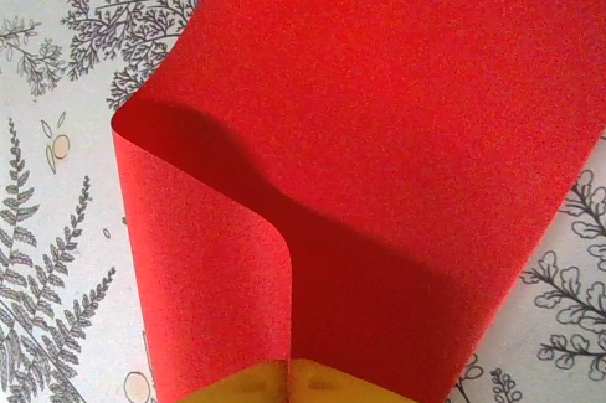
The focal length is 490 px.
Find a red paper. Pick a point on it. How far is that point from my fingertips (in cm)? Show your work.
Where the fingertips would meet: pixel (286, 384), depth ~ 9.3 cm
Red paper: pixel (355, 145), depth ~ 9.7 cm
Forward = object depth - fingertip depth = 9.7 - 9.3 = 0.4 cm
Right of the fingertips ~ 1.4 cm
Down from the fingertips ~ -4.7 cm
Straight-line distance = sqrt(forward**2 + right**2 + down**2) = sqrt(0.4**2 + 1.4**2 + (-4.7)**2) = 4.9 cm
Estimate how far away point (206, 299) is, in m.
0.10
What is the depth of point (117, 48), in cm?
13.9
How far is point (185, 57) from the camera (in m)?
0.12
